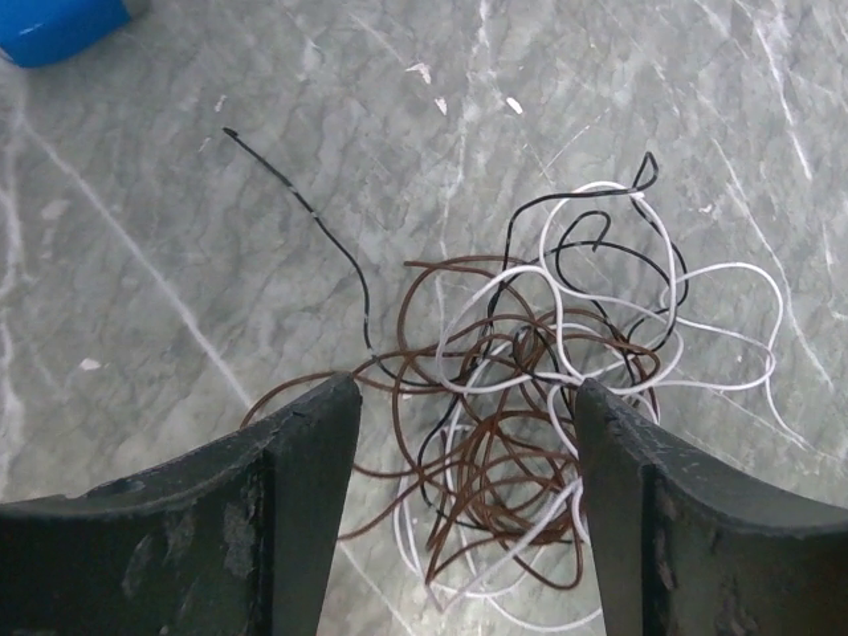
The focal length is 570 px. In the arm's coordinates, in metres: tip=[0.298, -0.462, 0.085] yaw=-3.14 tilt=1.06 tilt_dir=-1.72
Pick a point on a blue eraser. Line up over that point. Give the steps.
Blue eraser: at (35, 32)
Where the gripper would land: (420, 394)
Gap right in the image ≈ -0.132 m
Gap up in the image ≈ 0.111 m
Image right, in the arm's axes = (cos(yaw), sin(yaw)) = (cos(-3.14), sin(-3.14)) = (-1.000, -0.002)
Image up, in the arm's axes = (-sin(yaw), cos(yaw)) = (0.002, -1.000)
Move = gap right × image right + gap up × image up = -0.132 × (-1.000, -0.002) + 0.111 × (0.002, -1.000) = (0.132, -0.111) m
New position = tip + move = (0.298, -0.462) + (0.132, -0.111) = (0.430, -0.573) m
Length of the move = √(0.132² + (-0.111)²) = 0.172 m
Lined up before moving (within 0.02 m)? 0.172 ≥ 0.02, so no
